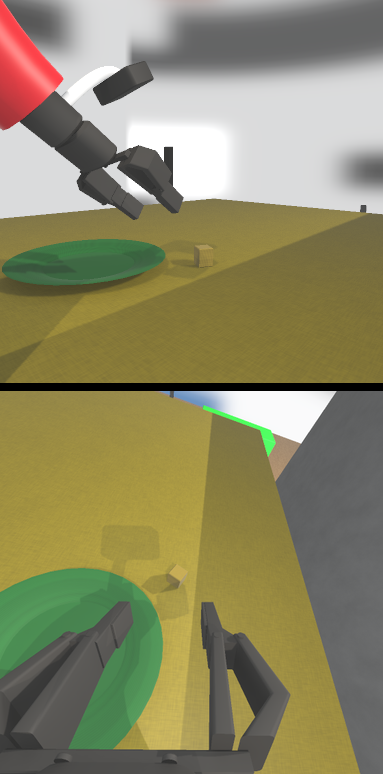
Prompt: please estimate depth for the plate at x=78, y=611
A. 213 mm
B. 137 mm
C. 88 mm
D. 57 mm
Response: A

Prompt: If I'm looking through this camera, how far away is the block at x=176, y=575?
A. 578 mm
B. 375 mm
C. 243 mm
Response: C

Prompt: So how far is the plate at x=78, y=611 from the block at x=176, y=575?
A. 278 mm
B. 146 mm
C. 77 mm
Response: B

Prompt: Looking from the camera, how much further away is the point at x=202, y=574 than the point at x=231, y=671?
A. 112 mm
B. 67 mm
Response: B

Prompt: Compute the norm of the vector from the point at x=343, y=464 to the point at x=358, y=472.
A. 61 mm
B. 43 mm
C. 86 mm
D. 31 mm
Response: C

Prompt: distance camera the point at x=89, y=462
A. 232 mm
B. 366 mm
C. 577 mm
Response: B

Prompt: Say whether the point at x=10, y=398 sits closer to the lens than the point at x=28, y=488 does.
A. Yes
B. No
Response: B

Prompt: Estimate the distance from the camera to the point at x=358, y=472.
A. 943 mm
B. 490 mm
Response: B

